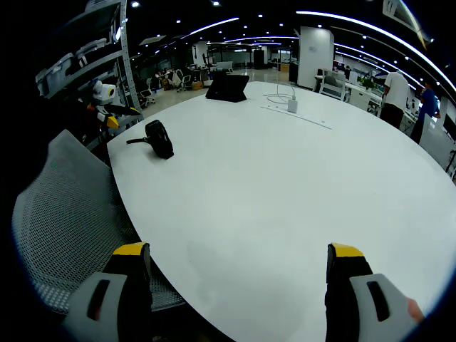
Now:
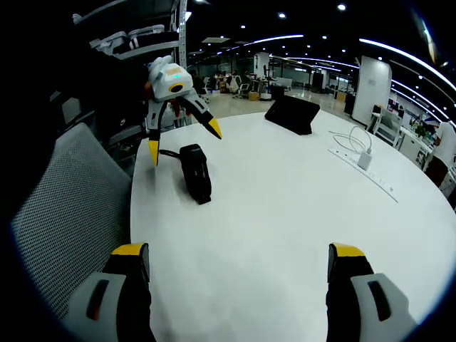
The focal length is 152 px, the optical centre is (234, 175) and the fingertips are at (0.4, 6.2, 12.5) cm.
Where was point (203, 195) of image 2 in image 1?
[168, 152]
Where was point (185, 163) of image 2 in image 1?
[151, 135]
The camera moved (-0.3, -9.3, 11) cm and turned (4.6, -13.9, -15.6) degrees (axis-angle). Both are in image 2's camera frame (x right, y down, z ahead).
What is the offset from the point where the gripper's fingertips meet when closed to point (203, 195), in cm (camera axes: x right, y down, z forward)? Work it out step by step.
Same point in image 1: (168, 152)
Lens distortion: too large to triangulate
Depth by eye ≈ 26.9 cm
Right of the camera ≈ -5.6 cm
Down from the camera ≈ 3.7 cm
Offset = (right, down, depth) − fingertips = (-5.6, 3.7, 26.9) − (0.4, 6.2, 12.5) = (-6.0, -2.5, 14.4) cm
Between the fingers? no
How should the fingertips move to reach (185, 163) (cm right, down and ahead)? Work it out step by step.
Same point in image 1: (151, 135)
Lens distortion: too large to triangulate
Depth by eye ≈ 25.4 cm
Right of the camera ≈ -8.5 cm
Down from the camera ≈ -2.0 cm
Offset = (right, down, depth) − fingertips = (-8.5, -2.0, 25.4) − (0.4, 6.2, 12.5) = (-8.9, -8.2, 12.9) cm
Between the fingers? no
